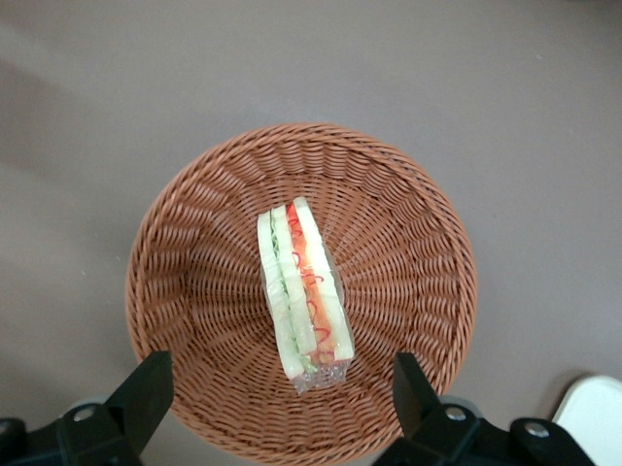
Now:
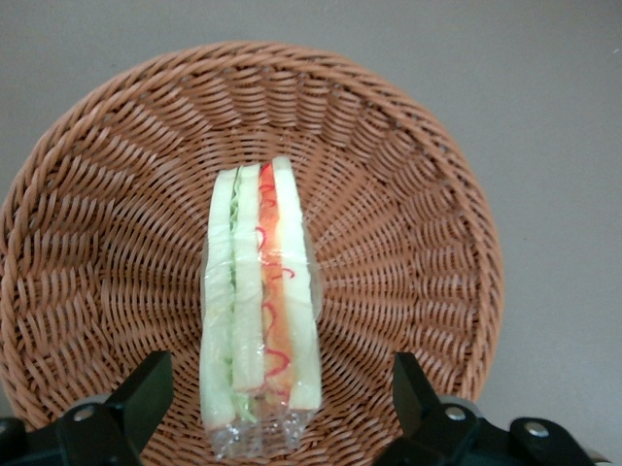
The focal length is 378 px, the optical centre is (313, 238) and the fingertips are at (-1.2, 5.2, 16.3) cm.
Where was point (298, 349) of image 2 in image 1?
[334, 324]
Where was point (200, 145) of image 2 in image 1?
[240, 198]
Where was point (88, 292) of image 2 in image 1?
[184, 315]
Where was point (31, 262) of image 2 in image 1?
[150, 301]
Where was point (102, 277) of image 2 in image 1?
[191, 303]
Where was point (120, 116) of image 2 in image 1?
[188, 194]
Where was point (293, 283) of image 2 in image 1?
[323, 285]
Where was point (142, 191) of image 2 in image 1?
[207, 239]
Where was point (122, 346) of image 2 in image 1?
[214, 348]
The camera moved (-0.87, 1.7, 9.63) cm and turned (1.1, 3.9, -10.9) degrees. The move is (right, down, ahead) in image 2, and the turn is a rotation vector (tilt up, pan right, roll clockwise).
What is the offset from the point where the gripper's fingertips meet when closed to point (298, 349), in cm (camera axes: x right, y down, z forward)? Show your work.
In image 1: (334, 324)
Lens distortion: small
With the camera's turn undone = (334, 324) rotated by (-1.1, -3.9, 10.9) degrees = (291, 332)
Parallax in y = 332 - 349 = -17 px
Pixels from centre = 332 - 238 = 94 px
Depth = (focal length · move down - pixels from centre · move ahead) / parallax = (378 · 1.7 - 94 · 9.63) / (-17) = (642.6 - 905.22) / (-17) = -262.62 / (-17) = 15.4 cm
Right of the camera = (x - centre x) · depth / focal length = (298 - 313) · 15.4 / 378 = -0.6 cm
Down from the camera = (y - centre y) · depth / focal length = (349 - 238) · 15.4 / 378 = 4.5 cm
Offset = (right, down, depth) - fingertips = (-0.6, 4.5, 15.4) - (-1.2, 5.2, 16.3) = (0.6, -0.7, -0.9) cm
Between the fingers? yes
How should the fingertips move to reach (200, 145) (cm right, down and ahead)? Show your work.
In image 1: (240, 198)
Lens distortion: small
With the camera's turn undone = (240, 198) rotated by (-1.1, -3.9, 10.9) degrees = (222, 189)
Parallax in y = 189 - 145 = 44 px
Pixels from centre = 189 - 238 = -49 px
Depth = (focal length · move down - pixels from centre · move ahead) / parallax = (378 · 1.7 - (-49) · 9.63) / 44 = (642.6 - (-471.87)) / 44 = 1114.47 / 44 = 25.3 cm
Right of the camera = (x - centre x) · depth / focal length = (200 - 313) · 25.3 / 378 = -7.6 cm
Down from the camera = (y - centre y) · depth / focal length = (145 - 238) · 25.3 / 378 = -6.2 cm
Offset = (right, down, depth) - fingertips = (-7.6, -6.2, 25.3) - (-1.2, 5.2, 16.3) = (-6.4, -11.4, 9.0) cm
Between the fingers? no
